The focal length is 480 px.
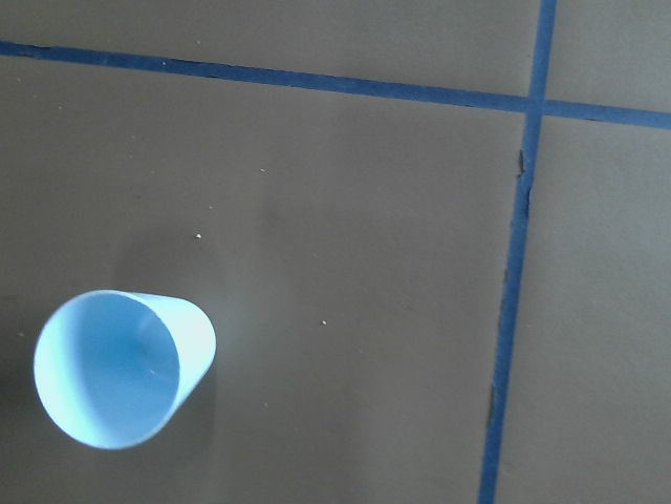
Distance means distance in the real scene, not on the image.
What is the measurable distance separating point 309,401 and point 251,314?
69 millimetres

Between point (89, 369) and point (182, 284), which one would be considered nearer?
point (89, 369)

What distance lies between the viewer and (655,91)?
30.3 cm

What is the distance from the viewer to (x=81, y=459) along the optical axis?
327 millimetres

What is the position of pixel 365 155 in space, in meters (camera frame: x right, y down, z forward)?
(0.019, -0.062, 0.317)

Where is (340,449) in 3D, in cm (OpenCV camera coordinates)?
(0.2, 12.9, 31.4)

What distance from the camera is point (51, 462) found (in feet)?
1.078

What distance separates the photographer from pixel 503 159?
0.310 metres

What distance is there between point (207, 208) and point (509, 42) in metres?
0.224

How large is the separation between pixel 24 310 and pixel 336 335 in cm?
21.5

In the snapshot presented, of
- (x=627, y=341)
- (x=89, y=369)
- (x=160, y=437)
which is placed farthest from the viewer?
(x=160, y=437)

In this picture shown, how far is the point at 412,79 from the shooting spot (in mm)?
315

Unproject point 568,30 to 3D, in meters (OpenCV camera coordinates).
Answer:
(0.148, -0.140, 0.308)

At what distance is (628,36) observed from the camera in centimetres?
30.5

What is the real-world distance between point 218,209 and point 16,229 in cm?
14.4

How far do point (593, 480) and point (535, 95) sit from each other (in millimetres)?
245

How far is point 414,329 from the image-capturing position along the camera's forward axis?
312mm

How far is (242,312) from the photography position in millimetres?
321

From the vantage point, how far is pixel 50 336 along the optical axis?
0.812 feet

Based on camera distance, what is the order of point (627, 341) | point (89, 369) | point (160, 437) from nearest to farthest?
1. point (89, 369)
2. point (627, 341)
3. point (160, 437)

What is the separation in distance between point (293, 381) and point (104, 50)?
25.9cm

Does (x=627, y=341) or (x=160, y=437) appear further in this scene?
(x=160, y=437)
